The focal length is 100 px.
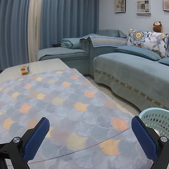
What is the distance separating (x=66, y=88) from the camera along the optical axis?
1.573ft

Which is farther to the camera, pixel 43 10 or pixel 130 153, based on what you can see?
pixel 43 10

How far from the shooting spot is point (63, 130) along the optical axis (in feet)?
0.83

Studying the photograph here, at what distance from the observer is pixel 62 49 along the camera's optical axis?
1.65 metres

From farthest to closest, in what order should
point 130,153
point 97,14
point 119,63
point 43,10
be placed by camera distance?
point 97,14
point 43,10
point 119,63
point 130,153

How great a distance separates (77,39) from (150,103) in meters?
1.47

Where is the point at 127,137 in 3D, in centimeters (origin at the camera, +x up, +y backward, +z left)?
(-13.5, -22.3, -10.7)

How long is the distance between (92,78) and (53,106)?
1272 millimetres

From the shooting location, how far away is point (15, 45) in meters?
1.75

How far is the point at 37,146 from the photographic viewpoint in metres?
0.07

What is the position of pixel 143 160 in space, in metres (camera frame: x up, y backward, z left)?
(-0.169, -0.154, -0.128)

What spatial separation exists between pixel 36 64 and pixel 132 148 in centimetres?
105.8

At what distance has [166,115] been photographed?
38.8 cm

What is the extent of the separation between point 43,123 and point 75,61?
55.68 inches

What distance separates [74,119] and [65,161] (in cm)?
13.4

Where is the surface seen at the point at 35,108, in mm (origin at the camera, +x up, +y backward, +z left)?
(-85, -337, 178)

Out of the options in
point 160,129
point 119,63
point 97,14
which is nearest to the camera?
point 160,129

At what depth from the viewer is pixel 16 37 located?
1.69m

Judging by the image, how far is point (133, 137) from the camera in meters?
0.22

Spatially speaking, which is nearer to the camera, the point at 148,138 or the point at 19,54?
the point at 148,138

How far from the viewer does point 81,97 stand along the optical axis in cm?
40.7

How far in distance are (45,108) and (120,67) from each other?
2.781 ft
